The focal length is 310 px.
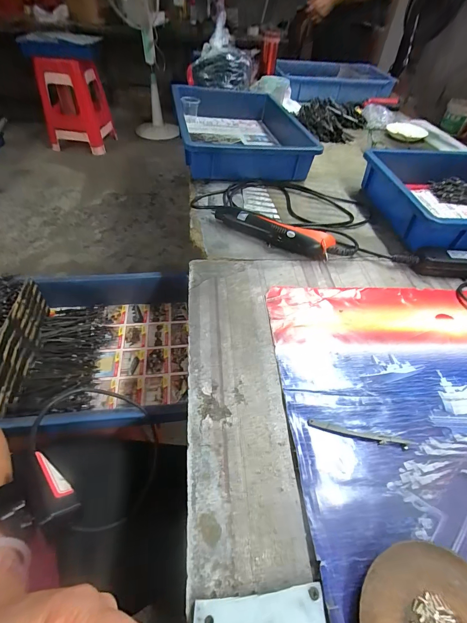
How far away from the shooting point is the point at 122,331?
60.0 cm

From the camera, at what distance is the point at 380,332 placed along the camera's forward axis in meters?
0.407

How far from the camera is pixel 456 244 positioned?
0.495 m

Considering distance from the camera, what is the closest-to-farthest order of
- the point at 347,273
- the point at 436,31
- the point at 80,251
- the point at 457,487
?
the point at 457,487 → the point at 347,273 → the point at 80,251 → the point at 436,31

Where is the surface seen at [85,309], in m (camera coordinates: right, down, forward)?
(-0.298, -0.003, 0.623)

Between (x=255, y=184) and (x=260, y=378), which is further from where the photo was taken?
(x=255, y=184)

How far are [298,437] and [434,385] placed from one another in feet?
0.590

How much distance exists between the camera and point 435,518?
26.8 centimetres

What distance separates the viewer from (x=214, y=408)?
32.2 cm

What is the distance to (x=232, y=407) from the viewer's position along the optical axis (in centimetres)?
32.4

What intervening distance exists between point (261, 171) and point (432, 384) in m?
0.507

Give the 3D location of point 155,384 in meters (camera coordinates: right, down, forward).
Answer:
(-0.134, 0.126, 0.532)

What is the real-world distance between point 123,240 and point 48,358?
1.163 m

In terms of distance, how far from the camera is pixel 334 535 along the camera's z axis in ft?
0.827

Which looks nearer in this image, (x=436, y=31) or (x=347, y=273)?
(x=347, y=273)

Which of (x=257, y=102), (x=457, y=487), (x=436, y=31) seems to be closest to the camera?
(x=457, y=487)

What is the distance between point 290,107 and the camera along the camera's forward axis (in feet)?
3.310

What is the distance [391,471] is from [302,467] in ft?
0.281

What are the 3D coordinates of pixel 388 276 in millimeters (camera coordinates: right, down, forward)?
(246, -55, 490)

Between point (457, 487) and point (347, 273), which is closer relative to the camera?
point (457, 487)

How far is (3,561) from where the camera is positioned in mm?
203

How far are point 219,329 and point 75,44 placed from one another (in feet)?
7.346

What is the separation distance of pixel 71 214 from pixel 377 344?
6.101 feet
